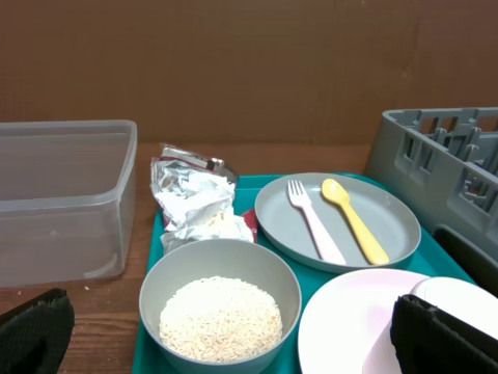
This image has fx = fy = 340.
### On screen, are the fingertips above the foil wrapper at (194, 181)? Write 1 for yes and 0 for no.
0.

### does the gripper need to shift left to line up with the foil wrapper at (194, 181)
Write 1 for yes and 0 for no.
1

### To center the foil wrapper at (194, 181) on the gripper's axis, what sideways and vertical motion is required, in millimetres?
45 mm to the left and 91 mm down.

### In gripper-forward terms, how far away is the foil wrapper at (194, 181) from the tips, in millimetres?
280 mm.

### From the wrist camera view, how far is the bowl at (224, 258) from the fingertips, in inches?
8.3 in.

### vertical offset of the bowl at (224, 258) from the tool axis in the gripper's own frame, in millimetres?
117 mm down.

